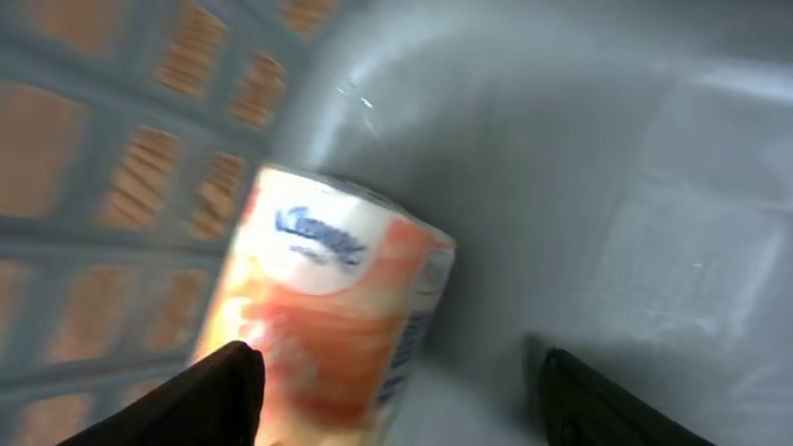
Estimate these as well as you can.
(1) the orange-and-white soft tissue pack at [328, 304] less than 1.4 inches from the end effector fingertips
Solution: Yes
